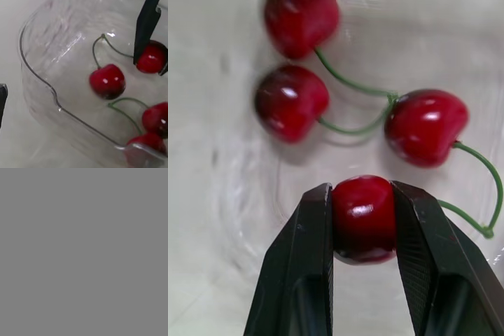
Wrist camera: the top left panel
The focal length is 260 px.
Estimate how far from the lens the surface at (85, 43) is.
About 27.2 centimeters.
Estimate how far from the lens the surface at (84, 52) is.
About 26.6 centimeters.
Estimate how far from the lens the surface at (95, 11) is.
About 30.0 centimeters.
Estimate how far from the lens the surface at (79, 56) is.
About 26.2 centimeters.
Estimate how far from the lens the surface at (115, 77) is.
About 22.9 centimeters.
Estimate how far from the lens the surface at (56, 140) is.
About 20.9 centimeters.
